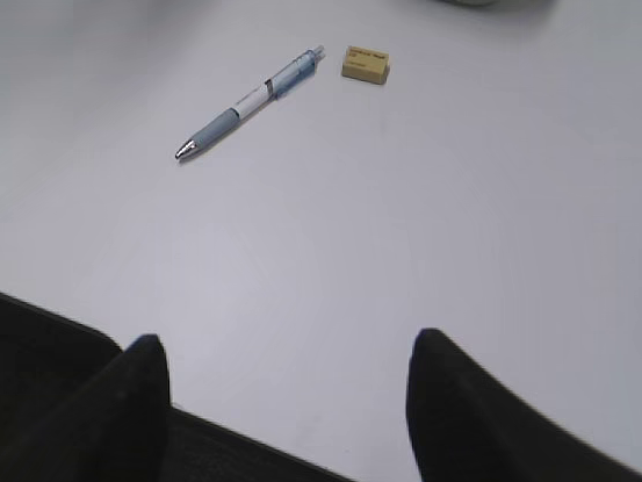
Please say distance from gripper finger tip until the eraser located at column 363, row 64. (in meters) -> 0.351
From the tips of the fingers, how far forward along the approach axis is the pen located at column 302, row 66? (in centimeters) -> 34.5
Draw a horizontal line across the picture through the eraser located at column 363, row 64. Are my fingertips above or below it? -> below
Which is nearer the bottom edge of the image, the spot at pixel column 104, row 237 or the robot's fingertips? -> the robot's fingertips
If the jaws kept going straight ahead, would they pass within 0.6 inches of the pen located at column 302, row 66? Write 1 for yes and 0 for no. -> 0
